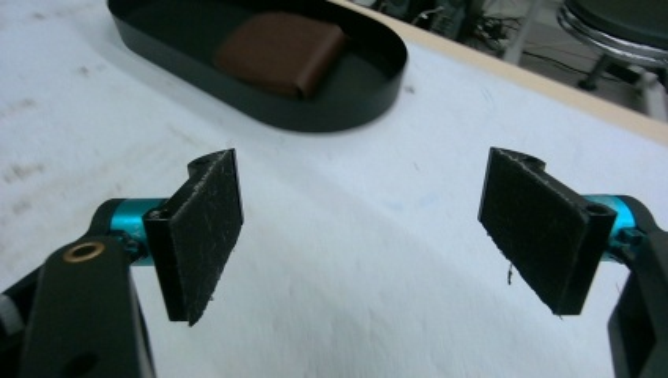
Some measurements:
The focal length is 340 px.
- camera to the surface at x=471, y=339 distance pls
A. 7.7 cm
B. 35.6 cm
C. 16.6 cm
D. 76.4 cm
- C. 16.6 cm
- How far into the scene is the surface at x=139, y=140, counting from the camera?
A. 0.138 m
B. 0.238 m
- B. 0.238 m
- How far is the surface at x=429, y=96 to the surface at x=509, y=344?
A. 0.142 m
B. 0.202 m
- B. 0.202 m
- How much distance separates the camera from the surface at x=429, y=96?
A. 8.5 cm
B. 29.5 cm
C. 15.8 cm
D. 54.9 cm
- B. 29.5 cm
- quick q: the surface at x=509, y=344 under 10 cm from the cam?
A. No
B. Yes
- A. No
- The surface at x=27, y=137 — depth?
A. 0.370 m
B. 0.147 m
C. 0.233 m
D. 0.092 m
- C. 0.233 m
